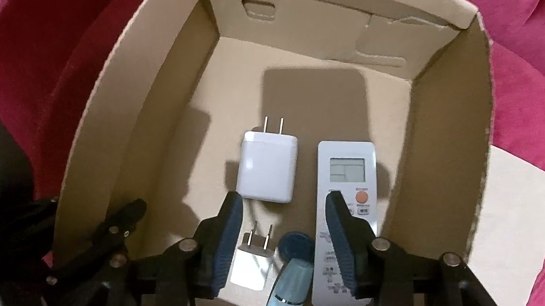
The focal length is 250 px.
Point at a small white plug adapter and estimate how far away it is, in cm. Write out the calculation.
Position in the image: (268, 156)
Endpoints: (263, 200), (271, 133)
Size in the image = √((271 − 263)² + (200 − 133)²) = 67 px
Real size ≈ 4.9 cm
Distance from the camera = focal length × real size ÷ size in the image = 250 × 4.9 ÷ 67 = 18.3 cm
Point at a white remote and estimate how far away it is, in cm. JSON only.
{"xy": [346, 164], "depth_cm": 18.3}
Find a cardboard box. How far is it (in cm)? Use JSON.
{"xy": [350, 49], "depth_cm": 19.9}
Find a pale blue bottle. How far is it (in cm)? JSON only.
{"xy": [288, 296], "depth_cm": 15.4}
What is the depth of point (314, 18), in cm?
17.6
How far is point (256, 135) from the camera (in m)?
0.18
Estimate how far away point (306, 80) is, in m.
0.22
